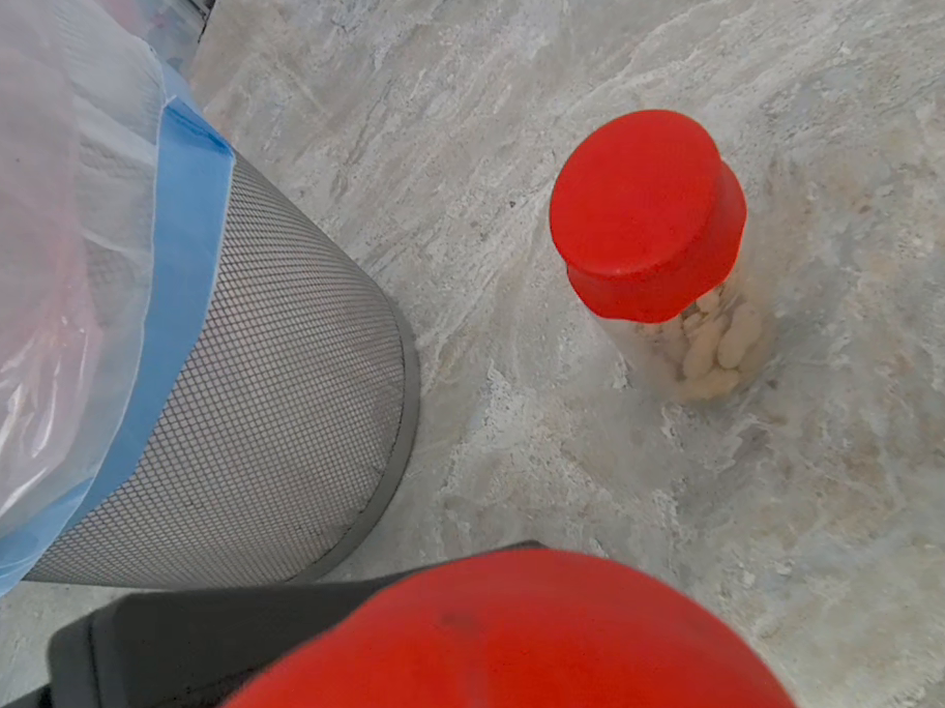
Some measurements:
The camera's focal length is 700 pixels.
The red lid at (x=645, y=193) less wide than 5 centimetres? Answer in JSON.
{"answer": false}
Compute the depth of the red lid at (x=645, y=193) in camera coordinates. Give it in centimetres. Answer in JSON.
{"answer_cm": 25.2}
